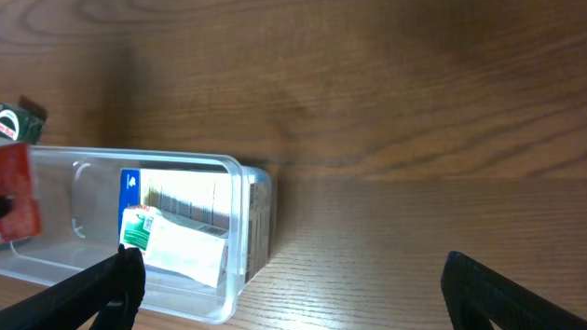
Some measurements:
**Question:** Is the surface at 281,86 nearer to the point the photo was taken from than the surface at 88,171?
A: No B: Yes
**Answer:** B

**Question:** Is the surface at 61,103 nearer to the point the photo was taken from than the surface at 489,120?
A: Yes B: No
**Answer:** B

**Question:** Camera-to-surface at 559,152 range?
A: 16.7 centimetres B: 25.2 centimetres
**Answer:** B

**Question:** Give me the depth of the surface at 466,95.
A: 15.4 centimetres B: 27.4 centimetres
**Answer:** B

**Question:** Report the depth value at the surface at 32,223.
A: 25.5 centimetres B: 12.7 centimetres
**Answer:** A

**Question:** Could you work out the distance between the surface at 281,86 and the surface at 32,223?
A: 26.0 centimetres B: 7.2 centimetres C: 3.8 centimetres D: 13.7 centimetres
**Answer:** A

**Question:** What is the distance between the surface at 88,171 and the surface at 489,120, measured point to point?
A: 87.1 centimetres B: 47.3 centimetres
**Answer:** B

